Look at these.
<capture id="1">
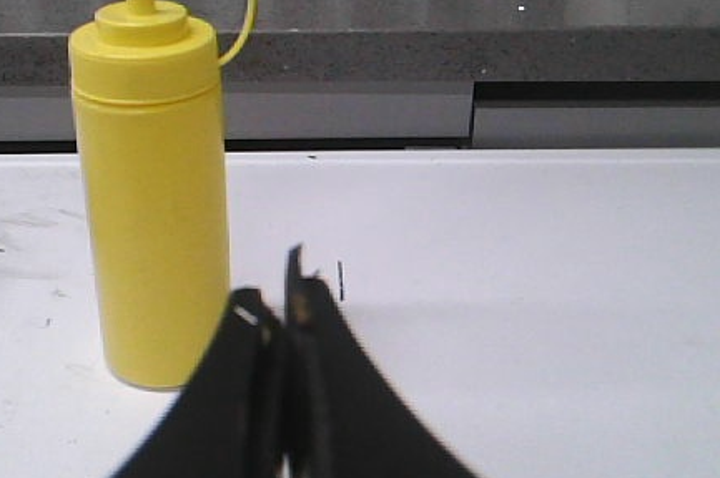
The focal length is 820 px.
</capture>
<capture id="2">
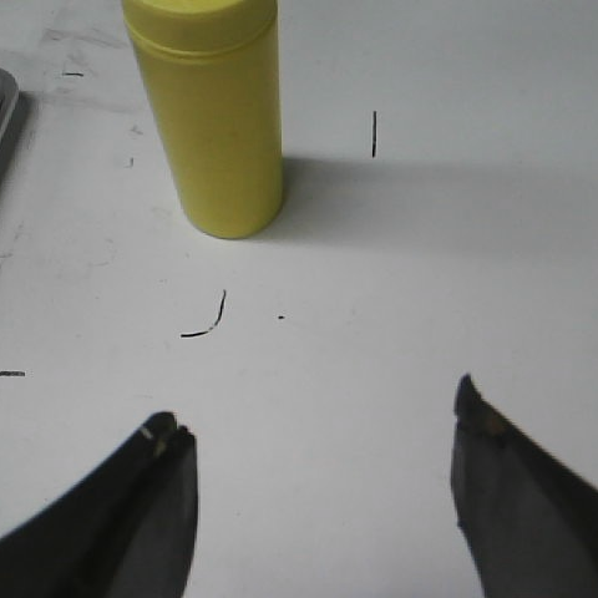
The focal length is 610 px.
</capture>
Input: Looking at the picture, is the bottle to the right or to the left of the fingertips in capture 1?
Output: Left.
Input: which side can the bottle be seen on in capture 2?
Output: Left.
